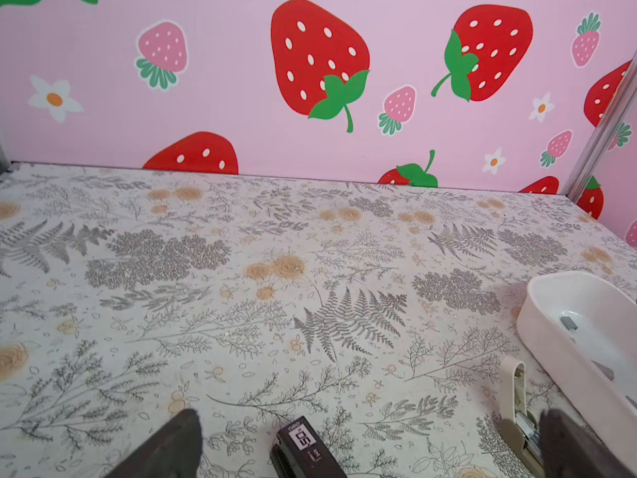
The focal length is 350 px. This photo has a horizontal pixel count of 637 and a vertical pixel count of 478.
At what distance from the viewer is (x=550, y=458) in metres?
0.080

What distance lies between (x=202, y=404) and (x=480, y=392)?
280 millimetres

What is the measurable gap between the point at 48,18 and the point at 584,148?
1.080 m

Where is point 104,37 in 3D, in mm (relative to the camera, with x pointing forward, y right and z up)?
(555, -304, 275)

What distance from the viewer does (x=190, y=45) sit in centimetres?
57.3

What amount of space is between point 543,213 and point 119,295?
2.595ft

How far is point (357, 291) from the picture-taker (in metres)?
0.465

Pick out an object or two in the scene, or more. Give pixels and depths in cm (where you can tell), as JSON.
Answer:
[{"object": "staples", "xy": [569, 323]}, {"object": "black stapler", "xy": [305, 445], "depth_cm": 27.3}]

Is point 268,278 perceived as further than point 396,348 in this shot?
Yes

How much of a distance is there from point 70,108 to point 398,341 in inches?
23.39

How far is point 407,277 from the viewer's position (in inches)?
19.46

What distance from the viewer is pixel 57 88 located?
58.4cm

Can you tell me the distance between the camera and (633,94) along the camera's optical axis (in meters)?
0.689

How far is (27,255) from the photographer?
1.497ft

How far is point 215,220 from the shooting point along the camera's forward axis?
0.547m

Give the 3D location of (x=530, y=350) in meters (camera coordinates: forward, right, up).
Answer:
(0.404, 0.269, -0.132)

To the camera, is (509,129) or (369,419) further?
(509,129)

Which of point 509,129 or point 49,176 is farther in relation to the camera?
point 509,129
